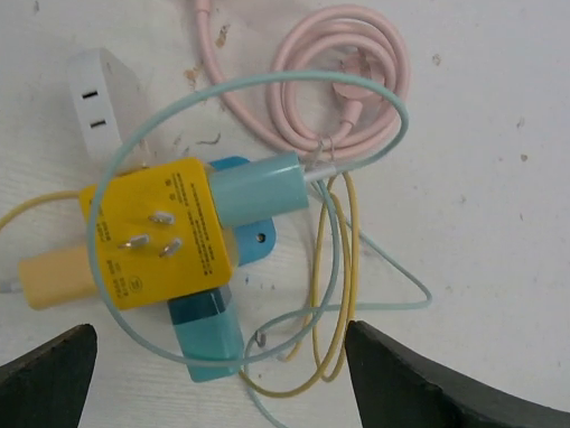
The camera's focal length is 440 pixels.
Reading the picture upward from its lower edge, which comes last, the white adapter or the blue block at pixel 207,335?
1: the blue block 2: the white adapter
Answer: 2: the white adapter
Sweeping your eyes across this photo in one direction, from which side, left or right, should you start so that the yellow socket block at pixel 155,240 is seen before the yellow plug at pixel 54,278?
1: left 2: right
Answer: 2: right
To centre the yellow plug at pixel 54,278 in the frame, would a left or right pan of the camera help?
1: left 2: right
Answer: 1: left
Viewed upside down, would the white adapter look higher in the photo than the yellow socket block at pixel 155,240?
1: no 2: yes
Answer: 1: no
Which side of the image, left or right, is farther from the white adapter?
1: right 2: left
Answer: 1: right
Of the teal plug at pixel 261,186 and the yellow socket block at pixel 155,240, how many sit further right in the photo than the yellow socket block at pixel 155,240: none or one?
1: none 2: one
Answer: 2: one
